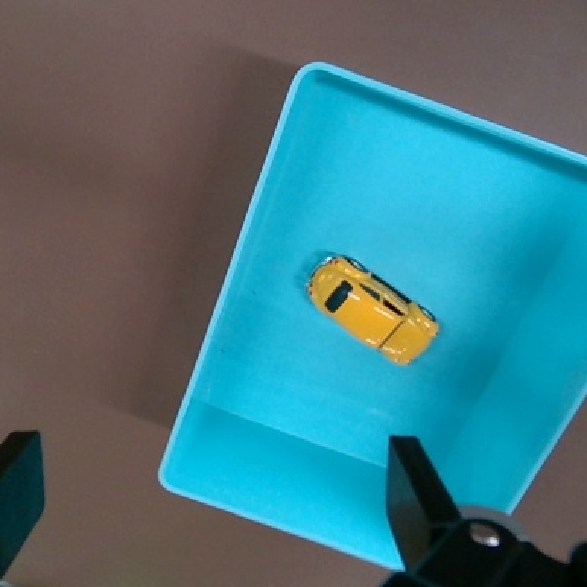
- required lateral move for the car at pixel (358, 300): right
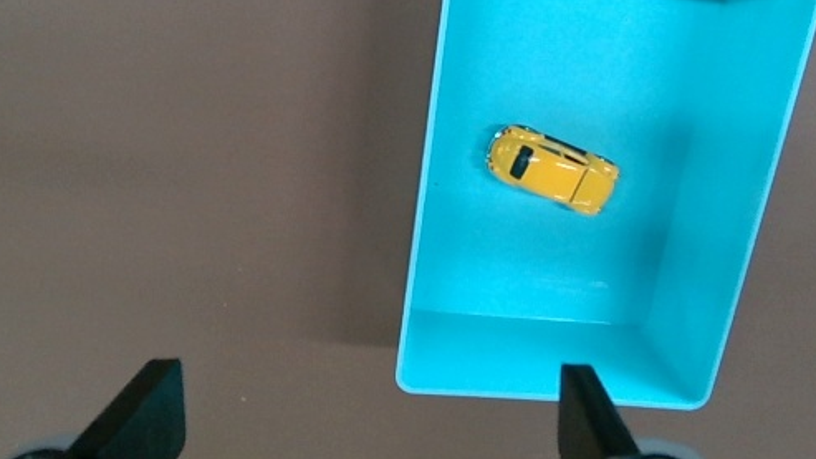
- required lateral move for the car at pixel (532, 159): right
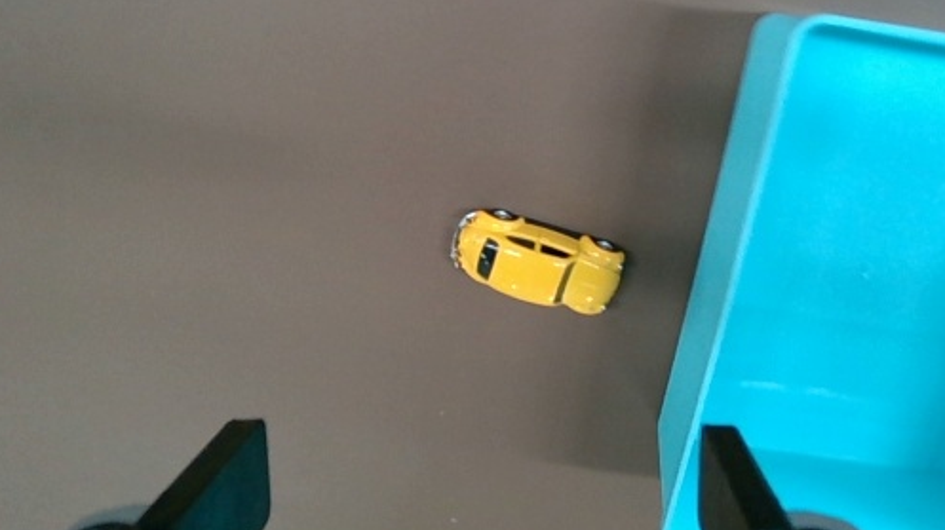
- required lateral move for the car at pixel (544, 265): right
